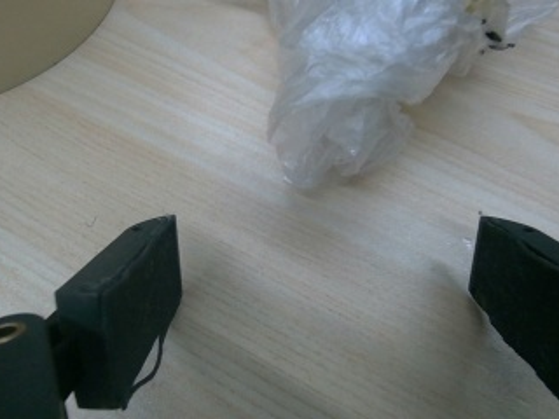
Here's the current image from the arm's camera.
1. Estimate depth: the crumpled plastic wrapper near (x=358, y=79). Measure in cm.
It's roughly 8.8 centimeters from the lens.
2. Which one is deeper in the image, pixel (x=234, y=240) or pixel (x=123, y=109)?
The farther one is pixel (x=123, y=109).
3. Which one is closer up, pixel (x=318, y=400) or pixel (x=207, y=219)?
It's pixel (x=318, y=400).
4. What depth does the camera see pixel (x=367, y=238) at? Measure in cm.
11.2 centimeters, roughly.
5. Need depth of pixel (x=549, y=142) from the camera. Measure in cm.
Its depth is about 12.5 centimeters.
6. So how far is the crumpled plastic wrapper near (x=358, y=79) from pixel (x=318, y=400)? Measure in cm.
~7.9 centimeters
